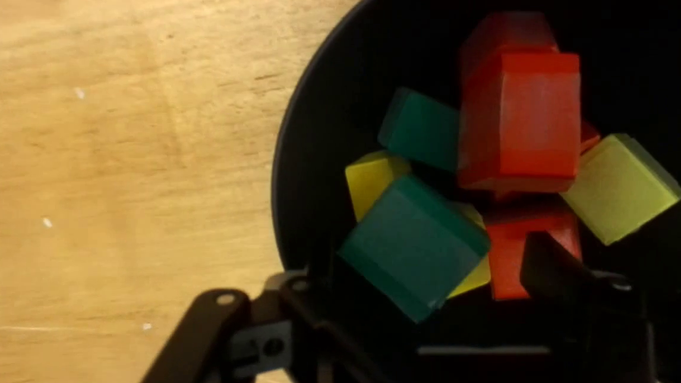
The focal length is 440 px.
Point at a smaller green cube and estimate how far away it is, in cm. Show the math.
Location: (422, 130)
Endpoints: (414, 160), (435, 100)
Size in pixels = √((435 - 414)² + (160 - 100)²) = 64 px
Physical size ≈ 2.4 cm
Depth = focal length · physical size / size in pixels = 440 · 2.4 / 64 = 16.5 cm
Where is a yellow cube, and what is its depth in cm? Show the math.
Location: (621, 187)
Endpoints: (585, 151), (647, 222)
Size in pixels = √((647 - 585)² + (222 - 151)²) = 94 px
Physical size ≈ 3.4 cm
Depth = focal length · physical size / size in pixels = 440 · 3.4 / 94 = 15.9 cm
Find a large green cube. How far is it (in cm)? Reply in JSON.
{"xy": [415, 247], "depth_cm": 15.0}
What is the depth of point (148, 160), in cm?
22.0
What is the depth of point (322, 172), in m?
0.180
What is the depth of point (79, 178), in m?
0.226
